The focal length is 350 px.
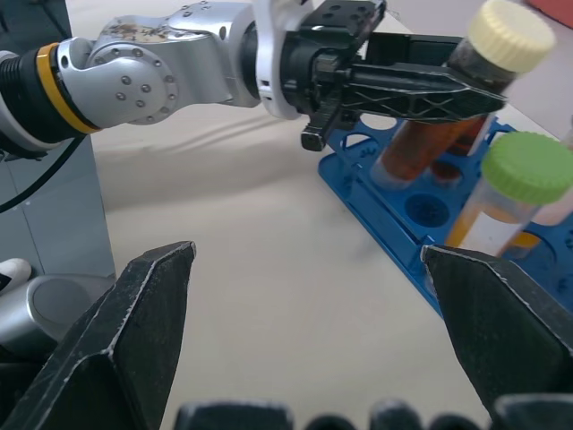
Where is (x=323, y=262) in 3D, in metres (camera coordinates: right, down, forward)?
(0.029, 0.034, 0.246)

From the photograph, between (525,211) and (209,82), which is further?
(209,82)

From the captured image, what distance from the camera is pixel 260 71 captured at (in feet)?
0.622

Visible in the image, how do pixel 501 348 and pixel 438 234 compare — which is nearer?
pixel 501 348

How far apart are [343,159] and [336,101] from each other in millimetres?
79

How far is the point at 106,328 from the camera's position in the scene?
59 millimetres

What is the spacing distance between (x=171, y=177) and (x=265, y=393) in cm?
17.9

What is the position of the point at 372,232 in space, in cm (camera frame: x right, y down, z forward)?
(6.5, 1.3, 25.6)

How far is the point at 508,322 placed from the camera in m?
0.067

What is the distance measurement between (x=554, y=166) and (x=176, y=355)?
0.156 m

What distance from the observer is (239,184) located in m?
0.285

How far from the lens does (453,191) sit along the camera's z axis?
22.9 cm

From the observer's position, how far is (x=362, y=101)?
0.181 m

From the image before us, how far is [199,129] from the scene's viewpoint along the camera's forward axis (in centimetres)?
32.3

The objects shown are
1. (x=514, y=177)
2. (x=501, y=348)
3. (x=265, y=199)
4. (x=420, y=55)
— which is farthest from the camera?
(x=265, y=199)

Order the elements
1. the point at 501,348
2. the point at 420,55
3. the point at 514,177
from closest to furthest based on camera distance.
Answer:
the point at 501,348
the point at 514,177
the point at 420,55

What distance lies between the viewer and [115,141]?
31.4cm

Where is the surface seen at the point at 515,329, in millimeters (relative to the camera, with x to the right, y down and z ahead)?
(44, 22, 66)

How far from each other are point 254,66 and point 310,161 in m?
0.114

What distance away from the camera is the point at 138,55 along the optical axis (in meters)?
0.198

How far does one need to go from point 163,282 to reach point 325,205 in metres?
0.209

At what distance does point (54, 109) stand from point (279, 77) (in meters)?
0.143

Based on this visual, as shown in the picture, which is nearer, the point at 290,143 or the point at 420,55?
the point at 420,55
